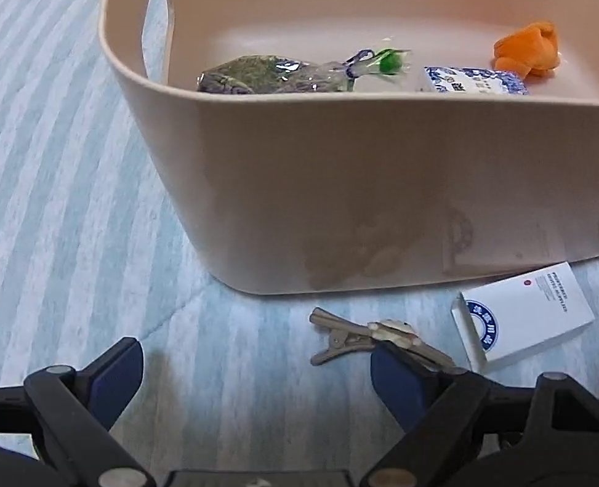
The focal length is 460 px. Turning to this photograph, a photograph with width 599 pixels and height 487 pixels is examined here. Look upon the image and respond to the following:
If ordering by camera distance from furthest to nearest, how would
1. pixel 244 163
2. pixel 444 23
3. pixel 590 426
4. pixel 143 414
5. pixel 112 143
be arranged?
pixel 444 23 > pixel 112 143 > pixel 143 414 > pixel 244 163 > pixel 590 426

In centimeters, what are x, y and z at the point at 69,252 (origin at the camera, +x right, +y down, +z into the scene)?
(-10.2, 0.4, 18.7)

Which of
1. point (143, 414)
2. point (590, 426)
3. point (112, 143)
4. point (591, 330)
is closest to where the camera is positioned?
point (590, 426)

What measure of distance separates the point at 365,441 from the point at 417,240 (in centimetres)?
7.6

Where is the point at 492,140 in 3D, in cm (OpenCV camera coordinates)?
(4.4, -2.3, 9.6)

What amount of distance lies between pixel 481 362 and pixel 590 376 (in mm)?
58

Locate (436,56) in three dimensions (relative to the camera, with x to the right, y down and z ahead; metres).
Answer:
(0.089, -0.118, 0.267)

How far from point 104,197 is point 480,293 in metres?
0.17

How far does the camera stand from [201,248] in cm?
15.5

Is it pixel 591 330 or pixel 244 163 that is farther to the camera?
pixel 591 330

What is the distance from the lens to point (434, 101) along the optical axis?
0.08m

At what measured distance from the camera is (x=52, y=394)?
8.0 cm

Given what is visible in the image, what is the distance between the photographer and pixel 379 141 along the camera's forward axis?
0.308 feet

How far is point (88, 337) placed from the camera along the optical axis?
0.557 ft

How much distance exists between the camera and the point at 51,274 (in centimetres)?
18.1

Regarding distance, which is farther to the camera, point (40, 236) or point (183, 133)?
point (40, 236)

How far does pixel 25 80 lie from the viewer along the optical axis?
0.24 meters

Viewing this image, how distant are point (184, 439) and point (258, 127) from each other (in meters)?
0.12

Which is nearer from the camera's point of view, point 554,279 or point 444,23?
point 554,279

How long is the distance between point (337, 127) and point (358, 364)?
0.358ft

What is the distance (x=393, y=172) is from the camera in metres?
0.10

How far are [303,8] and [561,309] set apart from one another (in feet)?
0.72

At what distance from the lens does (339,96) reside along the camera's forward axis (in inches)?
3.23
